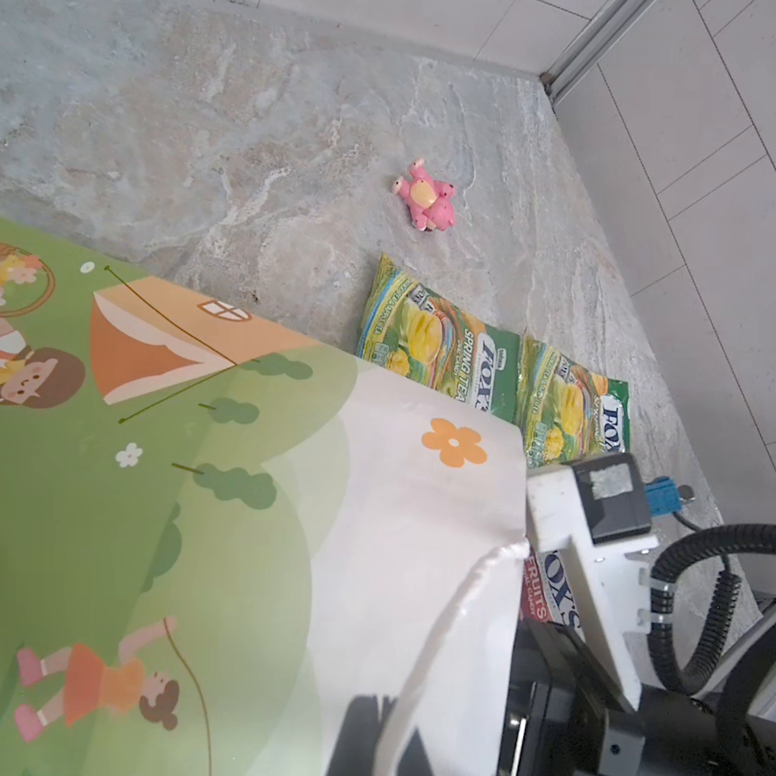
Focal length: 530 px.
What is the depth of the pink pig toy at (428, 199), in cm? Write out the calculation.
Real span: about 5.4 cm
Opposite edges: (412, 182), (453, 225)
Span in the image = sqrt((453 - 412)^2 + (225 - 182)^2) = 59 px
Distance = focal length * real span / span in the image = 530 * 5.4 / 59 = 48.5 cm
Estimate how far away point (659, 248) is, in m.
0.708
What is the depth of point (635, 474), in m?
0.214
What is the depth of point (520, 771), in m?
0.189
